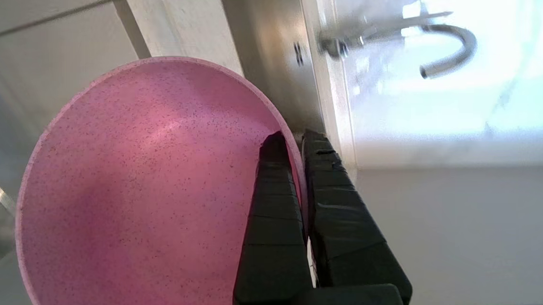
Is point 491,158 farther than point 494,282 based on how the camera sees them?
Yes

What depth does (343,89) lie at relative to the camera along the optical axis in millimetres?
867

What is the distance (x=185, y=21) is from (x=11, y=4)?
0.182m

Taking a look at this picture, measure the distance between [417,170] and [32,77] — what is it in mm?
891

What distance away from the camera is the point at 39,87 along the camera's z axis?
39.2 centimetres

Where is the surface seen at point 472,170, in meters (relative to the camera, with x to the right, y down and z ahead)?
(0.545, 0.049, 0.836)

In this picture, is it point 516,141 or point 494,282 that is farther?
point 516,141

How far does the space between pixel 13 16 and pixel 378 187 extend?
0.829 metres

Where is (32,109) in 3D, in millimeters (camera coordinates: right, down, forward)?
(-328, -59, 422)

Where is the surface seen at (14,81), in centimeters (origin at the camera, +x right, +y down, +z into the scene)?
(-33.2, -9.2, 39.9)

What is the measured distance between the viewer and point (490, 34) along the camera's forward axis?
0.693m

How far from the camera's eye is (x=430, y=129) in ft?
2.793

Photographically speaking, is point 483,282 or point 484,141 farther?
point 484,141

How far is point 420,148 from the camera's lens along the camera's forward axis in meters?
0.891

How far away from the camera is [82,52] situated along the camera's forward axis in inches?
13.36

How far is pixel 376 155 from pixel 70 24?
2.723 feet

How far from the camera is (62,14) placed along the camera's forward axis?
31.7 cm

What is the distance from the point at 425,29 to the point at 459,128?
28.2cm

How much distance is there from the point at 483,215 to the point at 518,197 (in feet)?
0.349

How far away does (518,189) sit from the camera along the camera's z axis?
0.746 m

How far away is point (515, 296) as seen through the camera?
55.1 cm
